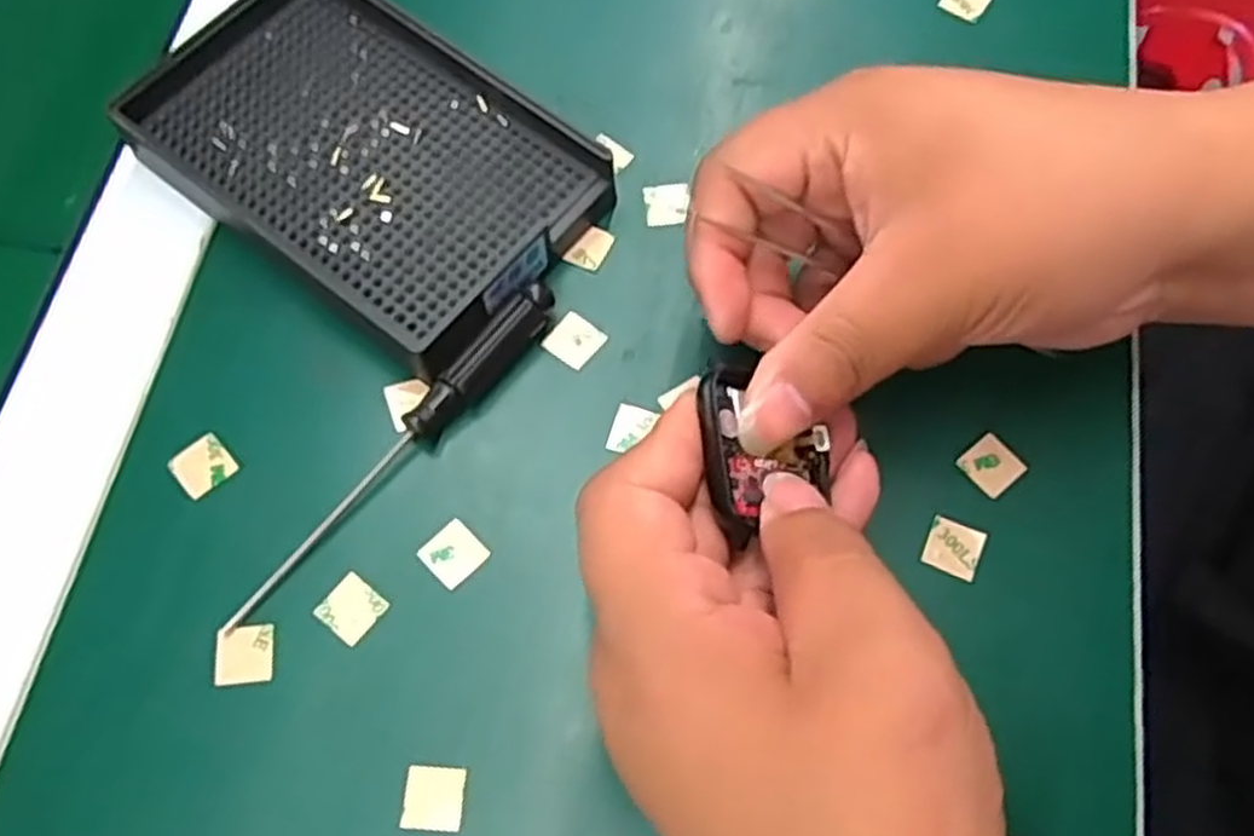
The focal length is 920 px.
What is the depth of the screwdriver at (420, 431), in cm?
26.7
